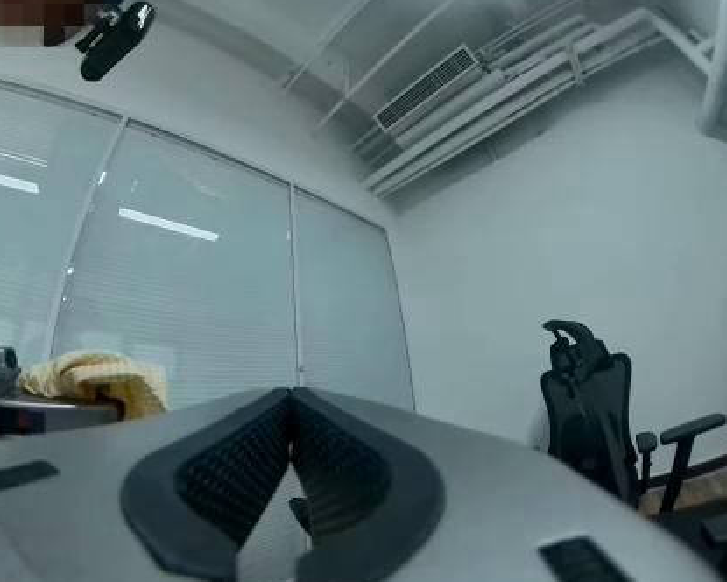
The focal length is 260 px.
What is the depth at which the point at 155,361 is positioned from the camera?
77.8cm

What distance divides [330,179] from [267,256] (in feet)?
3.141

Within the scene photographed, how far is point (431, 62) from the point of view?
1.826 m

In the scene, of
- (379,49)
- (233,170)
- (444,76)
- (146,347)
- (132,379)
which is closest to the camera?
(132,379)

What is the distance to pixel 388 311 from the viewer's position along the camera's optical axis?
2013 mm

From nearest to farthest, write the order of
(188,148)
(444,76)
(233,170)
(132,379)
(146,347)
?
(132,379)
(146,347)
(188,148)
(233,170)
(444,76)

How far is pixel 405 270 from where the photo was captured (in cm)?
235.0

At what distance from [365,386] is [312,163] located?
1.594m

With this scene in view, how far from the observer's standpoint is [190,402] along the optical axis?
0.849 m

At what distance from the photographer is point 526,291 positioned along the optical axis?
1.797 metres

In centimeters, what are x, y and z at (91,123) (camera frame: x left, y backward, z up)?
(120.8, -66.3, 76.5)

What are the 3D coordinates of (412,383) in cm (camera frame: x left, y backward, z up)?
(-38.8, -204.9, -70.4)

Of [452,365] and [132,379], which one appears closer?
[132,379]

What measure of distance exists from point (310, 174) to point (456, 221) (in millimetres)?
1254

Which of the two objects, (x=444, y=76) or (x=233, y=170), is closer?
(x=233, y=170)

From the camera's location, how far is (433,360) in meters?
2.082

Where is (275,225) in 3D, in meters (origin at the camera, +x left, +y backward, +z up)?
(0.489, -1.410, 0.373)

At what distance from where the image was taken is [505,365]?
1.804 metres

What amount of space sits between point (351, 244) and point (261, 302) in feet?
2.908

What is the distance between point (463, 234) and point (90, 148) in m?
2.482

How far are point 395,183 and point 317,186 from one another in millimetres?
793

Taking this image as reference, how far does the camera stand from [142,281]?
31.50 inches

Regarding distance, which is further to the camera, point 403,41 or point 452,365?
point 452,365
